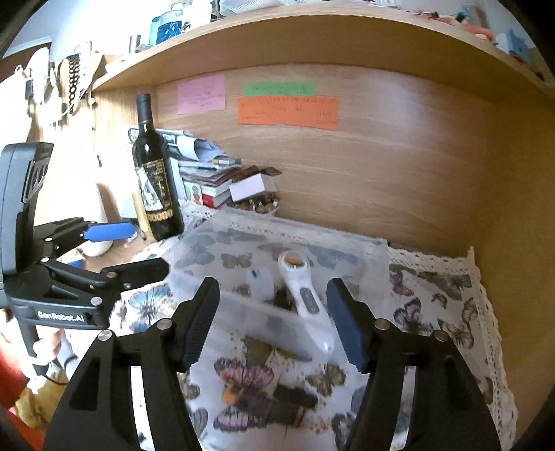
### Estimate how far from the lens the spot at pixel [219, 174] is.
0.377 meters.

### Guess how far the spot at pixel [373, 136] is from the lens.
0.324 meters.

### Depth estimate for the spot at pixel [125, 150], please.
0.401 meters.

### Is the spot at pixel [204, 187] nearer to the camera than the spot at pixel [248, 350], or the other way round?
The spot at pixel [248, 350].

